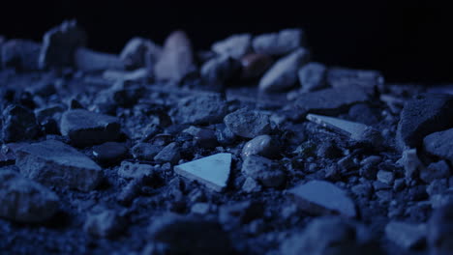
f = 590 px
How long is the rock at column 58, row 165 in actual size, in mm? 60 mm.
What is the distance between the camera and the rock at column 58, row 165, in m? 0.398 m.
